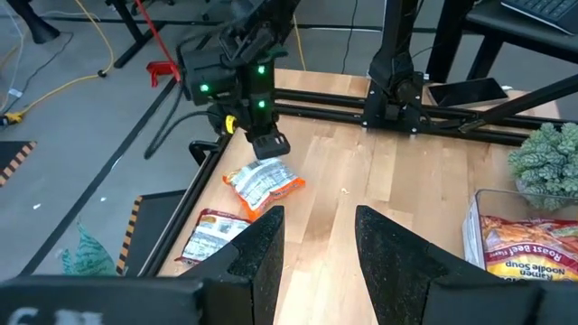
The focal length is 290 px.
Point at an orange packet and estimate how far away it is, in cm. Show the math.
Position in the image: (263, 184)
Edges: (239, 197), (285, 166)
Size in the image = √((285 - 239)² + (197 - 166)²) = 55 px
True size ≈ 11.2 cm
Distance from the camera = focal length × true size / size in the image = 290 × 11.2 / 55 = 59.1 cm
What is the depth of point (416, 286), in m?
0.06
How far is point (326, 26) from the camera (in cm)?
260.8
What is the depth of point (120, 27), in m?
3.01
